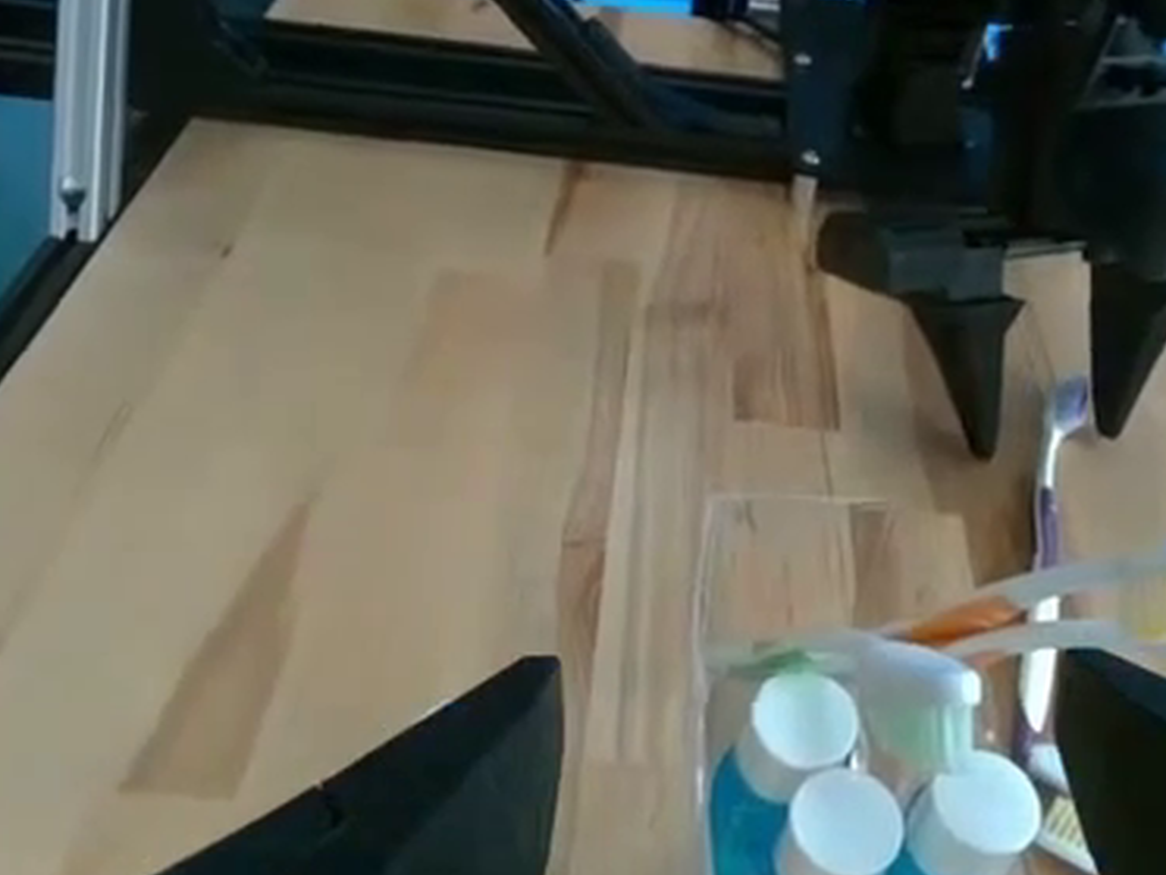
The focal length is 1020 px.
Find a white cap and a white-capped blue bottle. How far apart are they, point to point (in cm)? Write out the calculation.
White cap: pixel (841, 838), depth ≈ 19.4 cm
White-capped blue bottle: pixel (973, 816), depth ≈ 20.0 cm
Gap across the image ≈ 2.7 cm
Depth gap = 20.0 − 19.4 = 0.6 cm
Total distance = √(gap across the image² + depth gap²) = √(2.7² + 0.6²) = 2.8 cm
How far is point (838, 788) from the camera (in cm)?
20.0
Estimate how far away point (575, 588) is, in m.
0.34
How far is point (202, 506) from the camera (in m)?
0.34
